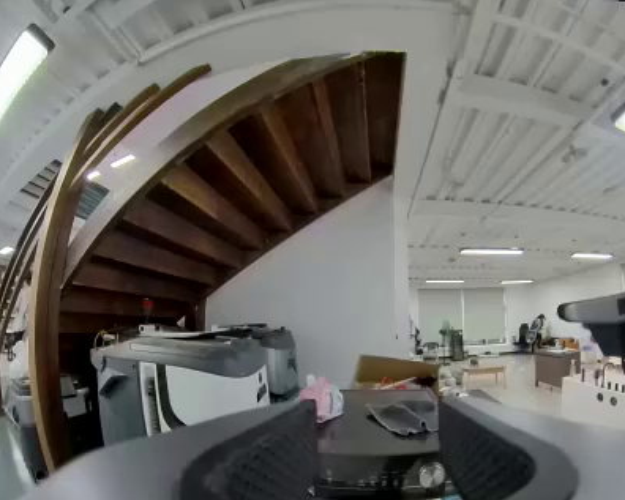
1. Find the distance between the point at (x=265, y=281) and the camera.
approx. 2.11 metres
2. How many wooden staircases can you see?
Just one.
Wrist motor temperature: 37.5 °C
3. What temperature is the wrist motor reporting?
The wrist motor is reporting 37.5 °C.
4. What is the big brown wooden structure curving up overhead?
Staircase
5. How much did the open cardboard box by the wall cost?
I can't tell the price of the box from a photo.
